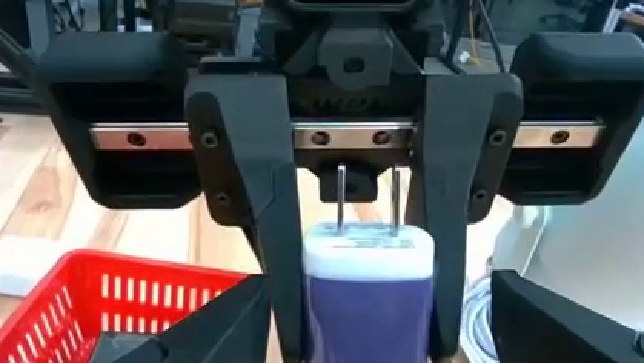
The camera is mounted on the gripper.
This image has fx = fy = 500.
**Let me know the depth of the red tray at column 40, row 340. Report lengths in centimeters.**
24.6 cm

**Of pixel column 260, row 323 and pixel column 483, row 169, which sits deeper in the scene?**
pixel column 483, row 169

**Depth to the plug adapter at column 369, row 311, please. Report lengths in centimeters.**
10.1 cm

**Give the depth of pixel column 140, row 91 relative to the camera. Report lengths in centimeters.**
16.2 cm

**Camera distance of pixel column 592, row 43? Report lengths in centimeters.**
15.1 cm

**How far into the scene is pixel column 575, row 168, counting from the camera? Report lengths in centimeters.**
18.0 cm

**From this vantage point, how far off is pixel column 129, row 194? Report lengths in centimeters.**
17.9 cm

